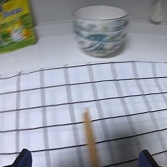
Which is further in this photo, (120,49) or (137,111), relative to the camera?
(120,49)

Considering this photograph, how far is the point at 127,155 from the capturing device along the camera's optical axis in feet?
0.71

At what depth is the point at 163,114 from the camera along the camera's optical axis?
0.27 metres

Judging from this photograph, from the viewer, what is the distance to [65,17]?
40.3 cm

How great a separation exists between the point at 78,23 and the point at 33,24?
0.530 ft

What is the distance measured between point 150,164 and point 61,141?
0.17 m

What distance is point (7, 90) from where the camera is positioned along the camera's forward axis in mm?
285

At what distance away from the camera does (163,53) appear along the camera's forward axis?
1.354 feet

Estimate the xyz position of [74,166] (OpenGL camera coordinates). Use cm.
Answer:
(-1.3, -11.8, -20.5)

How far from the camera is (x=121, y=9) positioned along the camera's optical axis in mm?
332

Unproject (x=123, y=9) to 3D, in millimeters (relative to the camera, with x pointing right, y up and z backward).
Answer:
(113, 218, -412)

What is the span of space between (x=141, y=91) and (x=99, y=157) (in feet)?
0.52

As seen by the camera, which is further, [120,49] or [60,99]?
[120,49]

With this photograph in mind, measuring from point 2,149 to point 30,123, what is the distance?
0.215 feet

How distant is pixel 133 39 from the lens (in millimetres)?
442

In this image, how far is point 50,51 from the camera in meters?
0.38

